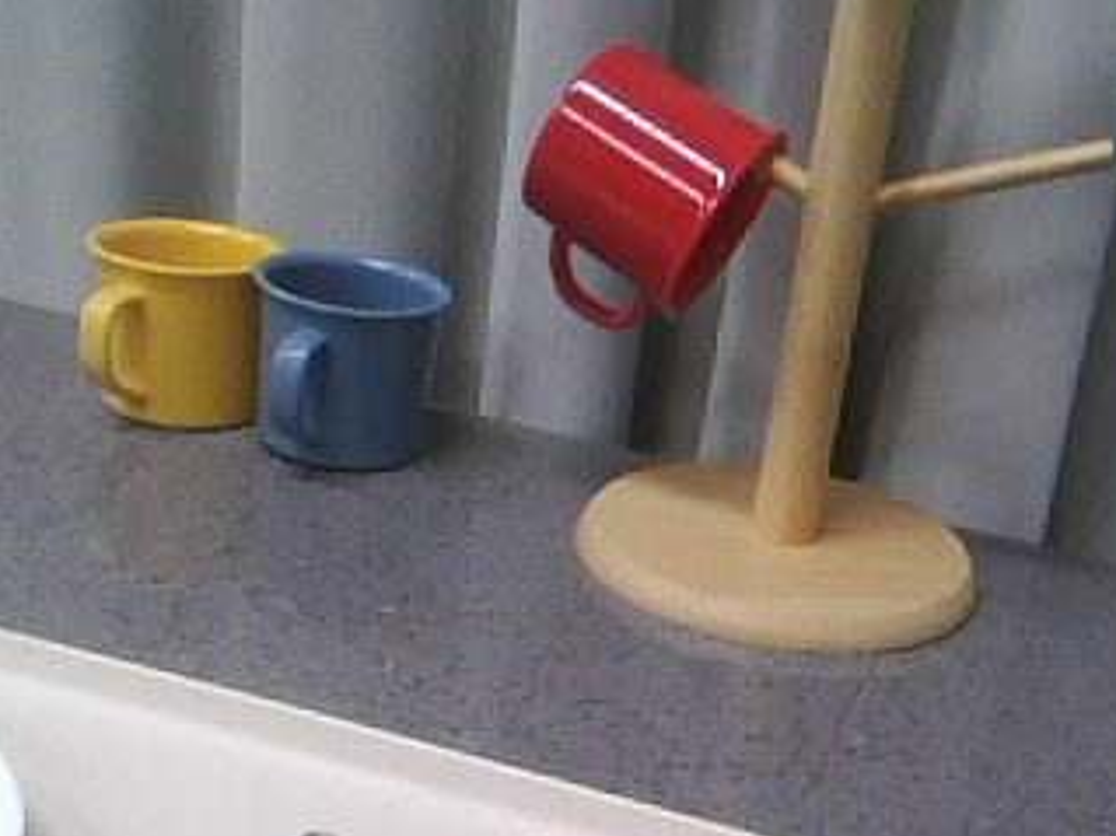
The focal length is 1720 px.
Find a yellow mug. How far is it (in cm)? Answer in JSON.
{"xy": [166, 320], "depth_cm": 66.5}
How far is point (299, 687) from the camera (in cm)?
50.6
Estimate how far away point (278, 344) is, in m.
0.651
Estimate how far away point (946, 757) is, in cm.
52.1
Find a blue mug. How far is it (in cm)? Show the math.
Position in the image: (355, 320)
Opposite edges: (261, 351), (431, 372)
Span in pixels = sqrt((431 - 261)^2 + (372 - 351)^2) = 171 px
True span ≈ 6.5 cm
Distance from the camera = focal length * true span / span in pixels = 1720 * 6.5 / 171 = 65.4 cm
